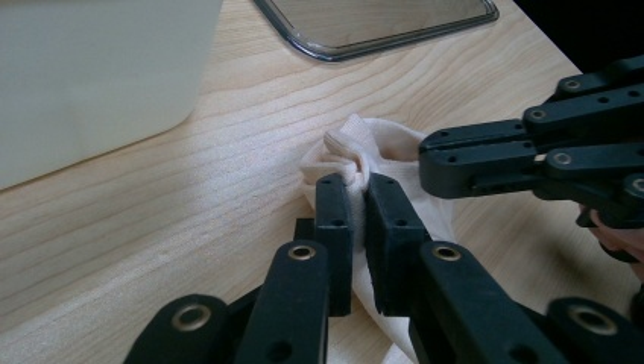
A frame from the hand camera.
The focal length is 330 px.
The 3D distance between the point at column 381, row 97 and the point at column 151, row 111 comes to six inches.
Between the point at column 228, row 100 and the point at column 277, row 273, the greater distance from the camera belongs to the point at column 228, row 100.
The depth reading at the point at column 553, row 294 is eight inches.
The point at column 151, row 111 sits five inches from the camera.
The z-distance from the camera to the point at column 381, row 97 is eight inches.
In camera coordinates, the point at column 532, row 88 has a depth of thirteen inches.
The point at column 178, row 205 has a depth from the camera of five inches.
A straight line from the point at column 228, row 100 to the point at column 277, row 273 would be five inches long.
